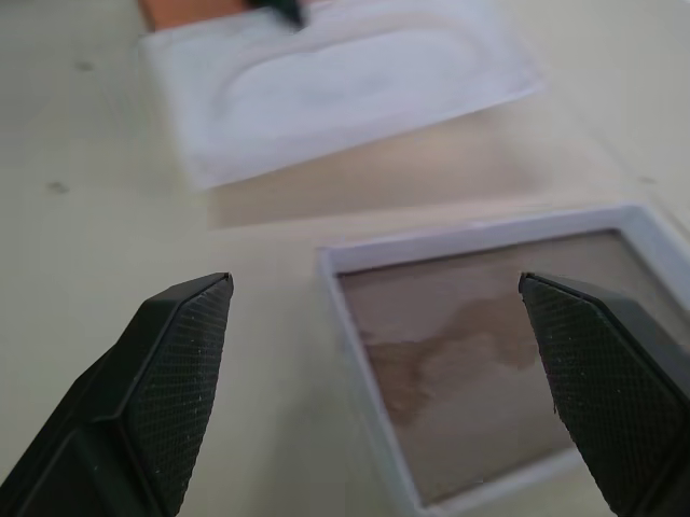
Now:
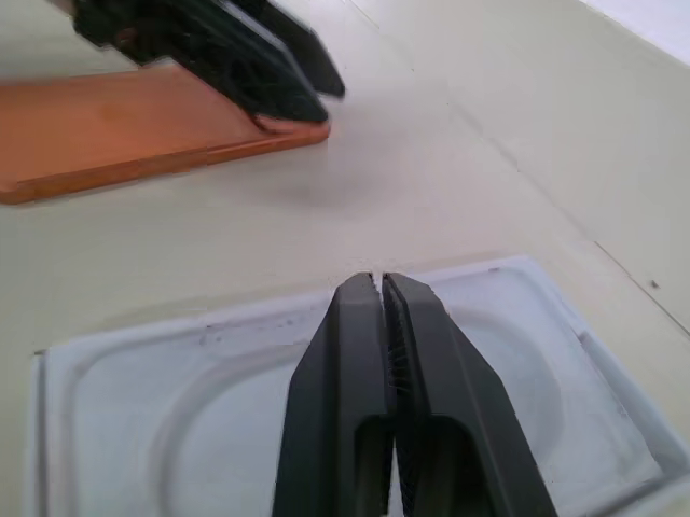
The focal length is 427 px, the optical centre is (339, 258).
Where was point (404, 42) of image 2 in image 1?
out of view
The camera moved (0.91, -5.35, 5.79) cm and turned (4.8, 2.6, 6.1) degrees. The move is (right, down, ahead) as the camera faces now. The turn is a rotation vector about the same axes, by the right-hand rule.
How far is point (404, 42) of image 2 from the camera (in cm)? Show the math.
In image 1: out of view, so can't triangulate
Depth by eye: about 37.1 cm
